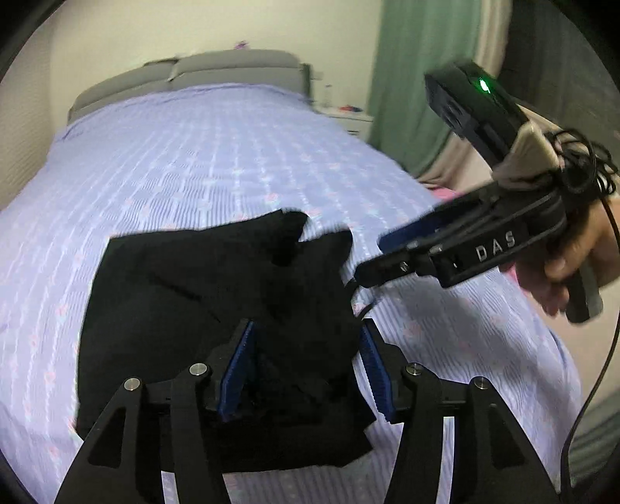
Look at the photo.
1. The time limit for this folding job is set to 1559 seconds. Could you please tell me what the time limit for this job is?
1559 seconds.
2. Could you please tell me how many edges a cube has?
A cube has twelve edges.
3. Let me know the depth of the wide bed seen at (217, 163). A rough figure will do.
Roughly 46 cm
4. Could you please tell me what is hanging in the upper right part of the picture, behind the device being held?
Curtains are hanging there.
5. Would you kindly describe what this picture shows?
A dark piece of fabric lies on a light purple bedspread in a bedroom, with gripper jaws at the bottom edge and a hand holding another black gripper device on the right.
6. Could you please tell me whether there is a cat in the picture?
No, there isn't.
